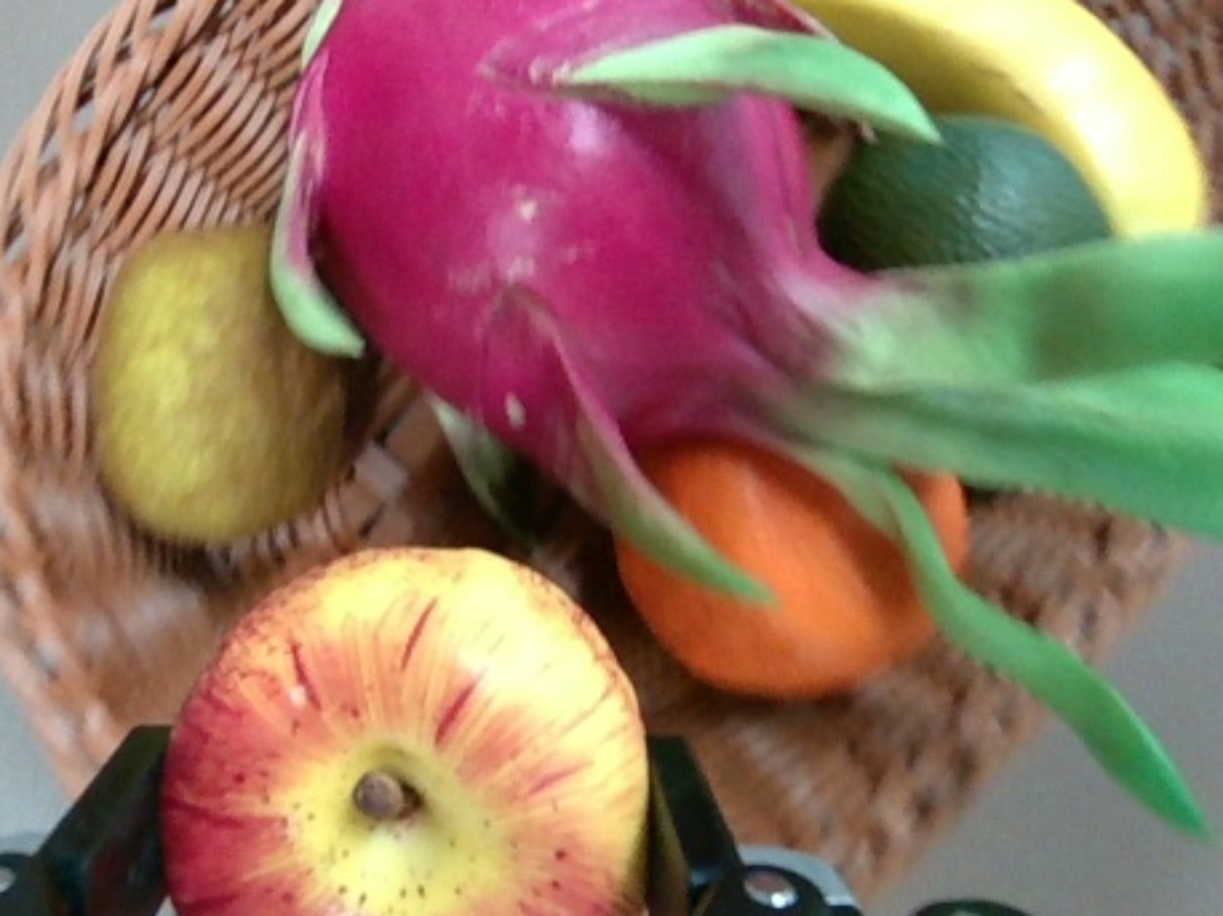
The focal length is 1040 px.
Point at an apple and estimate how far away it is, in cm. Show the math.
Pixel: (404, 791)
Endpoints: (161, 799), (647, 799)
Size in pixels = 647 - 161 = 486 px
Real size ≈ 6.3 cm
Depth = focal length * real size / size in pixels = 1040 * 6.3 / 486 = 13.5 cm
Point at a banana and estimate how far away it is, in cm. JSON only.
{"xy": [981, 36], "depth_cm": 24.9}
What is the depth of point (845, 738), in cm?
22.6
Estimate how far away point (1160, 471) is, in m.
0.17
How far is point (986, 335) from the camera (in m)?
0.17
